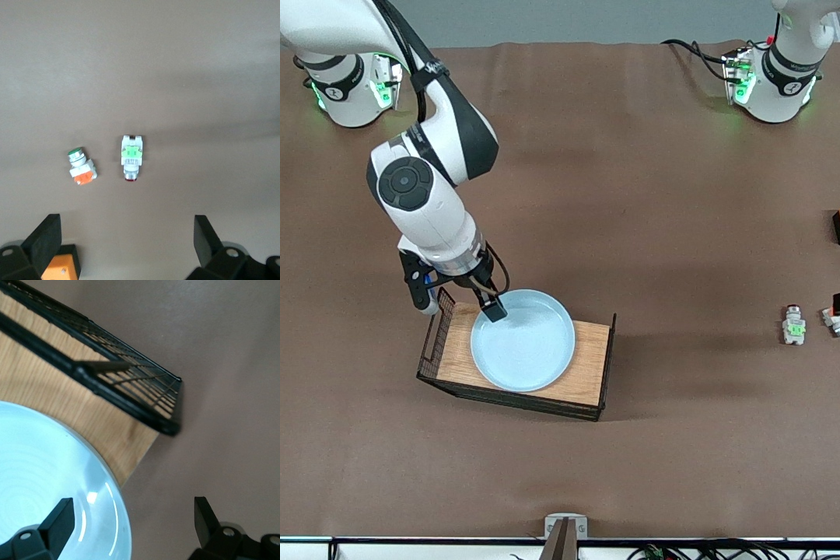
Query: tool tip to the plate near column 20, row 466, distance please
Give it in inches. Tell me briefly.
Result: Around 3.4 inches to the plate near column 20, row 466.
